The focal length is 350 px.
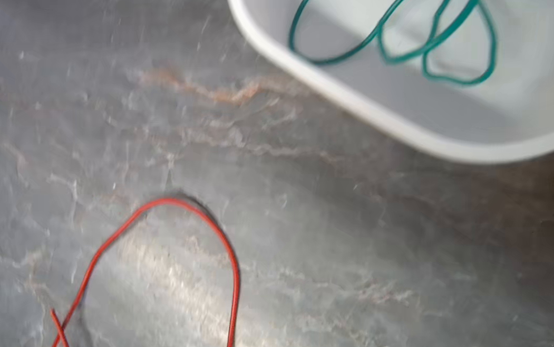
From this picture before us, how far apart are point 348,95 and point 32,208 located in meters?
0.245

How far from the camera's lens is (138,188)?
0.235 metres

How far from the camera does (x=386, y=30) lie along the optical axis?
0.214 meters

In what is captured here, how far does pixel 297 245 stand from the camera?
216 millimetres

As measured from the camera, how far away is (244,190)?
0.733 feet

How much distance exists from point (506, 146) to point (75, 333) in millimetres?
272

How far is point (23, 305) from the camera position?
245mm

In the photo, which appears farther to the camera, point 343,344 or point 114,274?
point 114,274

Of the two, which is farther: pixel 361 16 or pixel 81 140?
pixel 81 140

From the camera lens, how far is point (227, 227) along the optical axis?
0.223m

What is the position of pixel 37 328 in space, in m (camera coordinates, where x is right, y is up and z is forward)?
(-0.180, -0.109, 0.242)

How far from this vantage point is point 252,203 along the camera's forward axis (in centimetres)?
22.2

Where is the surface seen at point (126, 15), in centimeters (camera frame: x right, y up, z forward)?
(-11.0, 10.8, 24.6)

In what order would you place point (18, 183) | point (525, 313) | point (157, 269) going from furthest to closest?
point (18, 183) > point (157, 269) > point (525, 313)

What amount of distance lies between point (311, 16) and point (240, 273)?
153mm

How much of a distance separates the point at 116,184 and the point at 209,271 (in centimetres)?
8.9

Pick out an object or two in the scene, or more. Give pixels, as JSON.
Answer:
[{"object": "green cable", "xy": [392, 5]}, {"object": "red cable", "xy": [236, 279]}]

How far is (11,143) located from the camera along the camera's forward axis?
25.6cm
